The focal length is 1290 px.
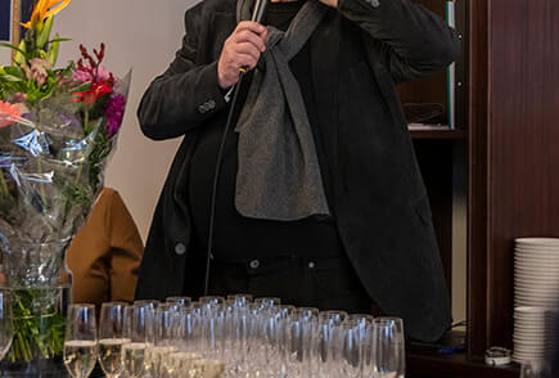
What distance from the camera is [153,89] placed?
10.2 feet

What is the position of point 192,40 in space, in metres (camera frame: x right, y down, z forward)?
(-0.22, -0.38, 3.26)

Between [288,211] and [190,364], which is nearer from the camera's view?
[190,364]

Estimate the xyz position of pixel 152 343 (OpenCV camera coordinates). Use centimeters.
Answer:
(-20, 24, 203)

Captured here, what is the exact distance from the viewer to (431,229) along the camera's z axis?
3096mm

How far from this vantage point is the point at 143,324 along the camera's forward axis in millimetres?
2045

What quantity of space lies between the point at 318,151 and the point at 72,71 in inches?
32.0

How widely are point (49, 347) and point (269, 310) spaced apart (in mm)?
591

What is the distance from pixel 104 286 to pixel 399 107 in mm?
903

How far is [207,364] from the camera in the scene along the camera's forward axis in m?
1.97

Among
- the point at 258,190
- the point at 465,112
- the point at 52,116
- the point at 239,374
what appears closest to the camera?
the point at 239,374

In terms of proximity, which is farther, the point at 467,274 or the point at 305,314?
the point at 467,274

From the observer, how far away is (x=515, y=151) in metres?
3.41

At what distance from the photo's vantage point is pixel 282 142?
3.02m

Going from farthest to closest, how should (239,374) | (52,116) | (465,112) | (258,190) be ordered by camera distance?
(465,112) > (258,190) > (52,116) > (239,374)

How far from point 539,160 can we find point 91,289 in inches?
48.2

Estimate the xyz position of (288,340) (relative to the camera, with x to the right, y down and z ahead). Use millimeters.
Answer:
(12, 219, 1897)

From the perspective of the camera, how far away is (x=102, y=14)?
4.28m

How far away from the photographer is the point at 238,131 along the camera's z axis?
307cm

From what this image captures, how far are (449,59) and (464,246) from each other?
35.8 inches

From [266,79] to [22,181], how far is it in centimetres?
90

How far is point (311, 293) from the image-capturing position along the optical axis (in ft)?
9.72

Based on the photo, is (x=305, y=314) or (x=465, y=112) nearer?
(x=305, y=314)
